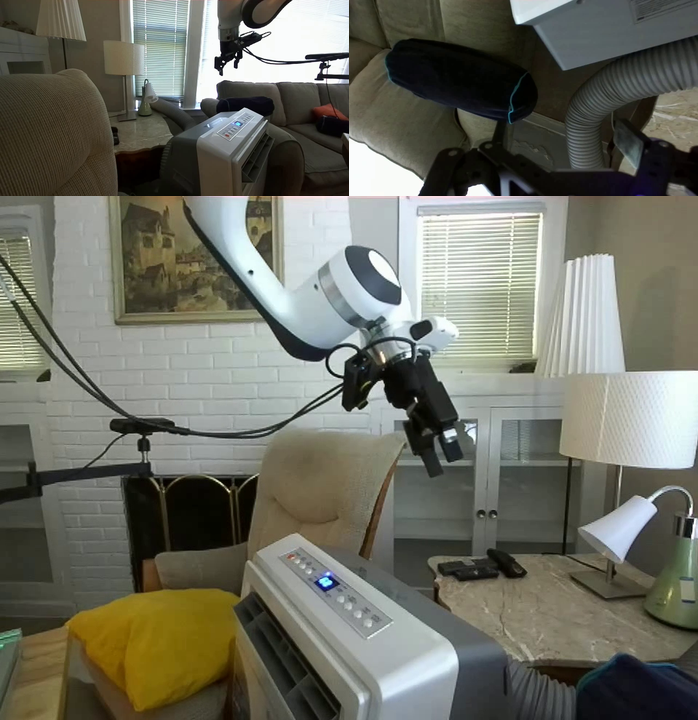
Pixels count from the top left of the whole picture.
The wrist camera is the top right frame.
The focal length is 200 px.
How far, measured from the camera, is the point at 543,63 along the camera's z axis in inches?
50.85

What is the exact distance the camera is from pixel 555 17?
0.309m

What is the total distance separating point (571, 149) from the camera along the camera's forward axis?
755 mm

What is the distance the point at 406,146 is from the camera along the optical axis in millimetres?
744

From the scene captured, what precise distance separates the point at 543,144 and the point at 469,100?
100.0cm

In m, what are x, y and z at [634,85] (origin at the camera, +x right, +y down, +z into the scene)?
(0.278, -0.035, 0.507)

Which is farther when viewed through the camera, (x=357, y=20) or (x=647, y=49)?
(x=357, y=20)

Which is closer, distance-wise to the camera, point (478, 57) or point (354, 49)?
point (478, 57)

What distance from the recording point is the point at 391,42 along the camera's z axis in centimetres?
110.0

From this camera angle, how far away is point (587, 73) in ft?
4.015

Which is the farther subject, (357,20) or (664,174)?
(357,20)

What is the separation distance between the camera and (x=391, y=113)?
81.4cm

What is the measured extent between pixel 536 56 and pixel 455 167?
4.047 ft

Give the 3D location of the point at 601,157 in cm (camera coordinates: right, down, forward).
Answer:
(28.7, 21.7, 75.2)

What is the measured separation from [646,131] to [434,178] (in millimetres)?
708

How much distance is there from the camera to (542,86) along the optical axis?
4.575 ft

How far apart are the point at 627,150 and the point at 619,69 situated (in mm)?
434
